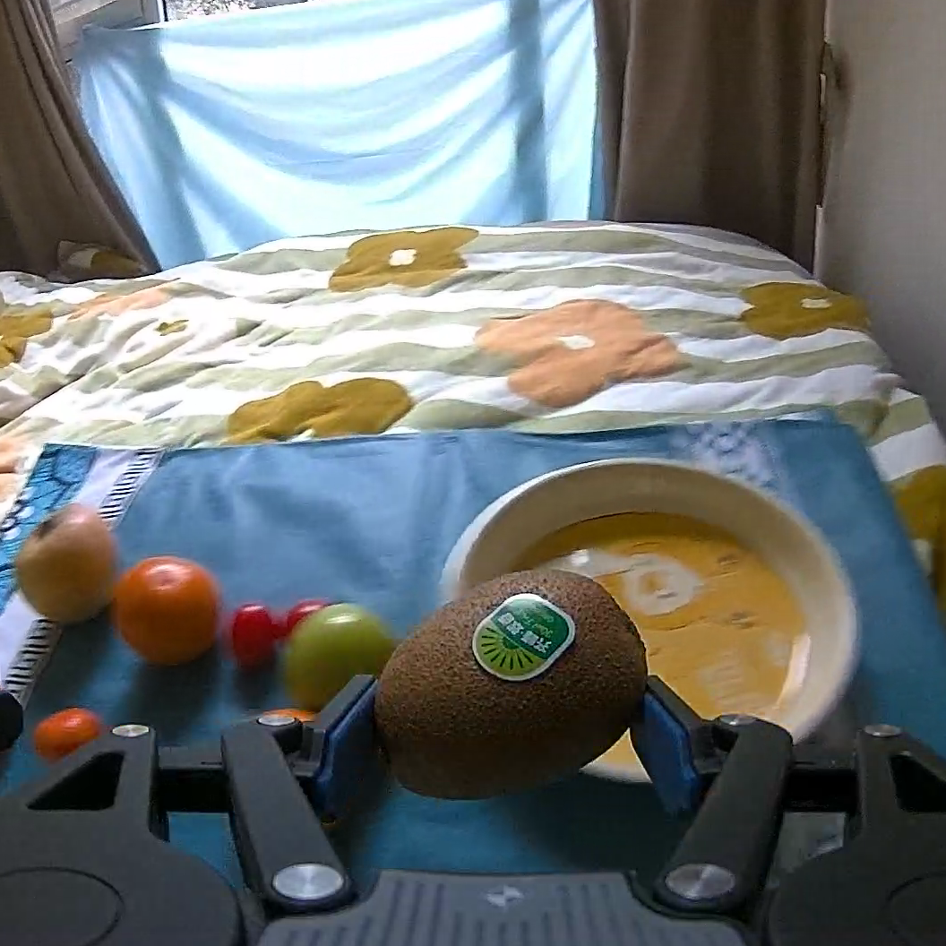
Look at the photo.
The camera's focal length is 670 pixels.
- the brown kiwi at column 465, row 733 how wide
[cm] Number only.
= 5.5
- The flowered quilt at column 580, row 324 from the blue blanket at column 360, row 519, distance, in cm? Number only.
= 66.7
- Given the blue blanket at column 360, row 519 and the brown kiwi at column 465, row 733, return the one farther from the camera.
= blue blanket
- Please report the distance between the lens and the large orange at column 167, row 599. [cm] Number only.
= 31.4
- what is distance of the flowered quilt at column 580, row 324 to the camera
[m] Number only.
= 0.972
